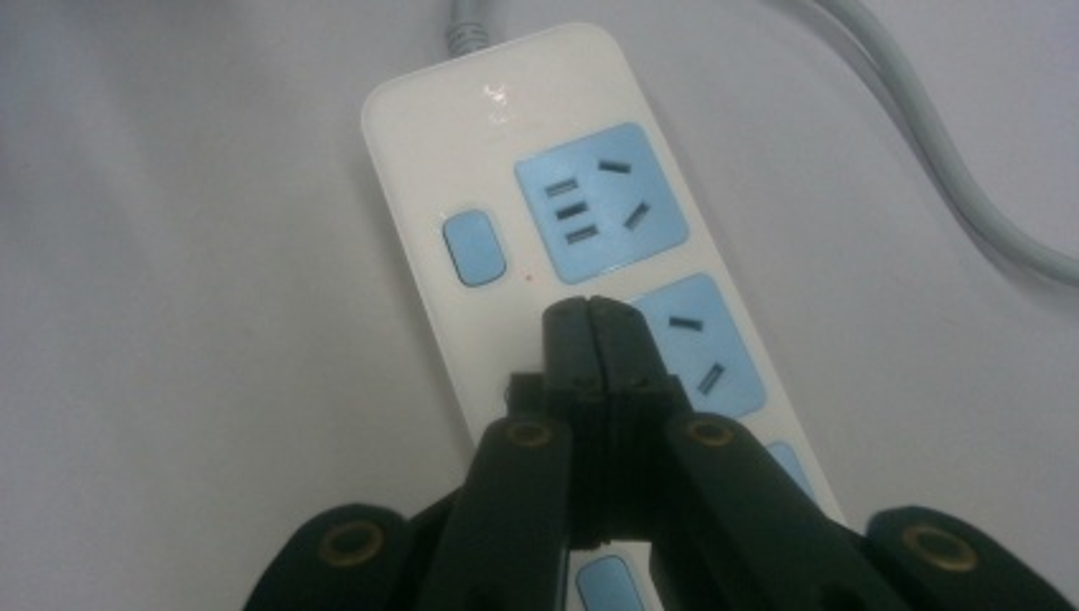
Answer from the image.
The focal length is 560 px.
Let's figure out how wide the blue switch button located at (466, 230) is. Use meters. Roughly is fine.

0.01 m

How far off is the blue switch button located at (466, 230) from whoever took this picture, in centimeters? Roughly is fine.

13 cm

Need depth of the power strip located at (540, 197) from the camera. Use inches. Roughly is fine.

5 in

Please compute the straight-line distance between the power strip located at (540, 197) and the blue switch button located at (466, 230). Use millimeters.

19 mm

